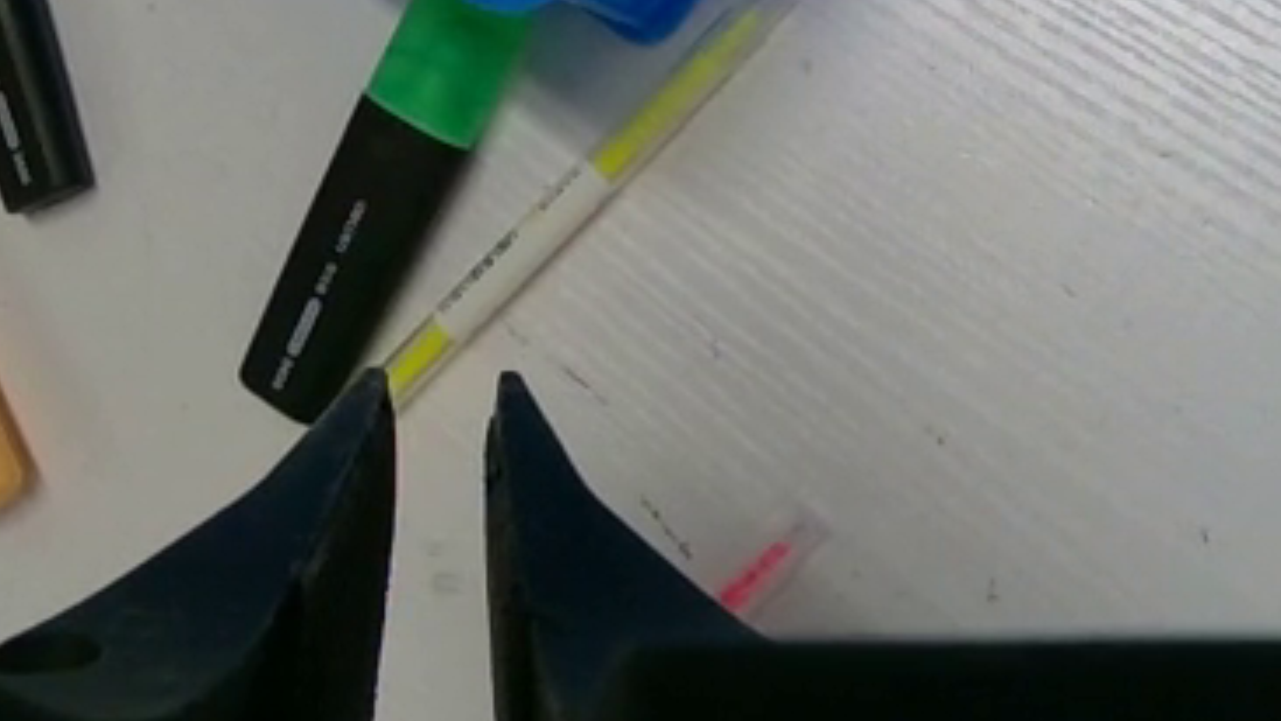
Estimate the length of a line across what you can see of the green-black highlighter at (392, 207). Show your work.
True size: about 2.5 cm
Endpoints: (326, 173), (429, 226)
Size in the image = sqrt((429 - 326)^2 + (226 - 173)^2) = 116 px
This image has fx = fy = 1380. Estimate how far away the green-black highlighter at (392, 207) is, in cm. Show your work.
Depth = focal length * true size / size in the image = 1380 * 2.5 / 116 = 29.7 cm
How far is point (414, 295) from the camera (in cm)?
30.6
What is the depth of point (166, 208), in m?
0.330
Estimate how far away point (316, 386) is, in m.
0.307
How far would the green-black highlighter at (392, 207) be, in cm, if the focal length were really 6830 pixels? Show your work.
Depth = focal length * true size / size in the image = 6830 * 2.5 / 116 = 147.2 cm
